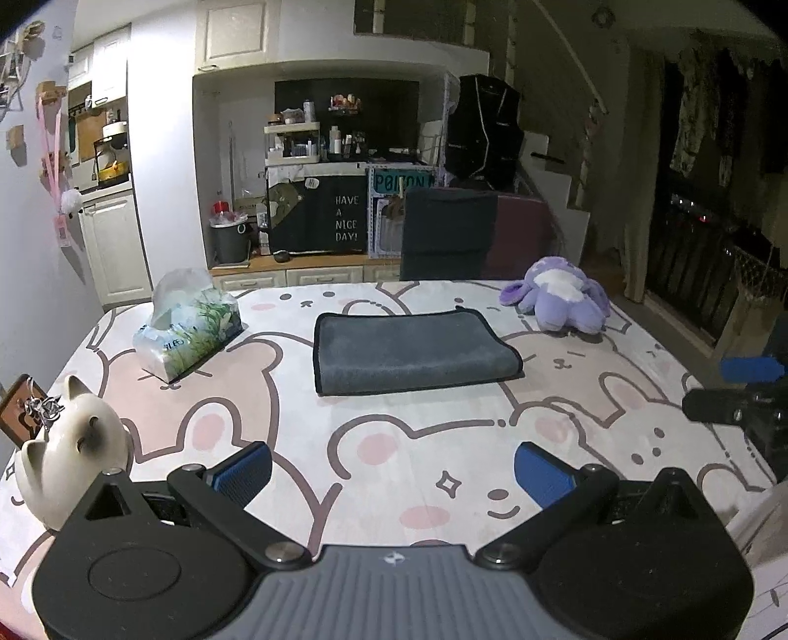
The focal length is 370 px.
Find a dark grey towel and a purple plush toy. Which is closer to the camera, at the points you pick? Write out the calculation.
Dark grey towel: at (362, 354), depth ≈ 53.9 cm
Purple plush toy: at (554, 290), depth ≈ 65.5 cm
Comparison: 53.9 < 65.5
Closer to the camera: dark grey towel
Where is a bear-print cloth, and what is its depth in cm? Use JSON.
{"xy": [417, 467], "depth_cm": 39.2}
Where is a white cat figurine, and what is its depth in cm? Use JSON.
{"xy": [88, 441], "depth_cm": 28.1}
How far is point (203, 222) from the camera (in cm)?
189.5
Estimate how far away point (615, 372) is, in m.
0.552
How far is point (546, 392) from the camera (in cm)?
50.6
